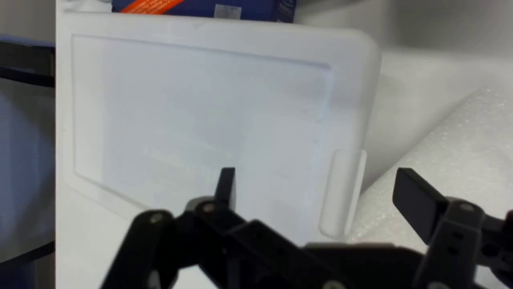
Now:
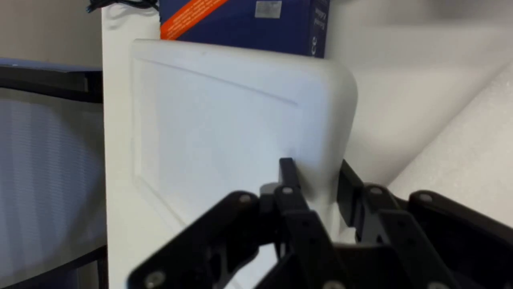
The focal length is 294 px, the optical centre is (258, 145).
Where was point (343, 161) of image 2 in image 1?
moved
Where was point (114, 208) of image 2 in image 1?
[64, 205]
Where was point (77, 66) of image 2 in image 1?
[41, 43]
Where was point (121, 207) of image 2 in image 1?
[71, 205]
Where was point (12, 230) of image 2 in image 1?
out of view
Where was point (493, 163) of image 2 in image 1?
hidden
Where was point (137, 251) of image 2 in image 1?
[87, 252]
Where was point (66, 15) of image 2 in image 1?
out of view
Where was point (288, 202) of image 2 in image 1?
on the gripper
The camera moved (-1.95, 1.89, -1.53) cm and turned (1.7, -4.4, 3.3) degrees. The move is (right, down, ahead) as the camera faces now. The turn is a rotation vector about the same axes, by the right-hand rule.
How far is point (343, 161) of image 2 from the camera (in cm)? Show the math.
In image 1: it moved, so can't triangulate
Depth ~ 16.1 cm
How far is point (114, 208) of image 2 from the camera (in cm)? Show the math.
In image 1: (64, 205)
Lens distortion: small
With the camera's turn undone = (64, 205) rotated by (-1.7, 4.4, -3.3) degrees = (98, 221)
Disparity in x = 98 - 114 = -16 px
Pixels from centre = 98 - 258 = -160 px
Depth = (focal length * move right - pixels from centre * move ahead) / disparity = (294 * (-1.95) - (-160) * (-1.53)) / (-16) = (-573.3 - 244.8) / (-16) = -818.1 / (-16) = 51.1 cm
